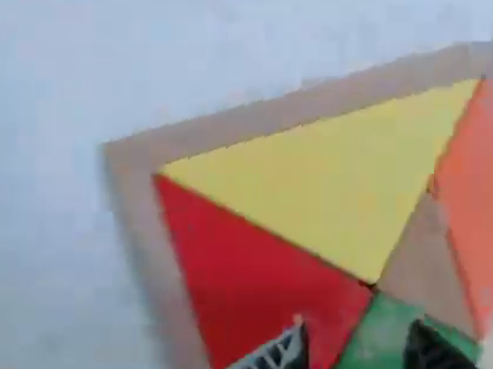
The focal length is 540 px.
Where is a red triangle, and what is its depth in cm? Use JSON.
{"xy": [251, 279], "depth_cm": 14.2}
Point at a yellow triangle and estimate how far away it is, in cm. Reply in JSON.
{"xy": [335, 185], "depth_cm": 14.3}
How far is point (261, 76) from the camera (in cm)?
14.7
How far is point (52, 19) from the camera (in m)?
0.143
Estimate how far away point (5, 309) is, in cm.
14.9
